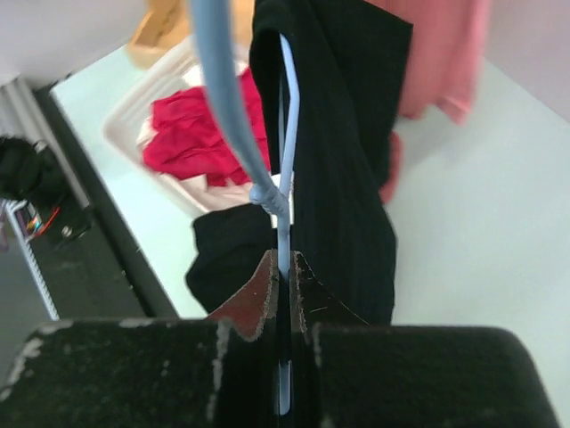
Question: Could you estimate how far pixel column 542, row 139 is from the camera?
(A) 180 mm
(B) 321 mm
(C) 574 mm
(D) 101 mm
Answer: (C)

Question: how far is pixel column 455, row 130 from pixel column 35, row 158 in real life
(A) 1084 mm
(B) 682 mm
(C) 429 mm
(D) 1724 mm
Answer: (B)

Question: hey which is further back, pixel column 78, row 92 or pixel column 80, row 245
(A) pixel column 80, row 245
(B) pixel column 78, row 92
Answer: (B)

